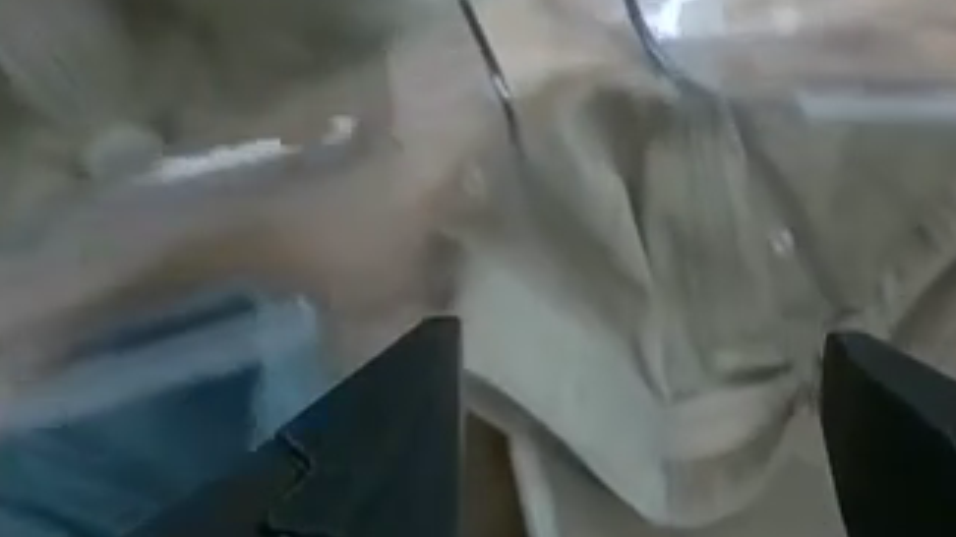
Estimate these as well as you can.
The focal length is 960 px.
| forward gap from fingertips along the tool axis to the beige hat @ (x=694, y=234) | 208 mm |
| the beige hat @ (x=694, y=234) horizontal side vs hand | Right |
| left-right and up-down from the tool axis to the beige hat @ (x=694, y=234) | Right 24 mm / down 63 mm |
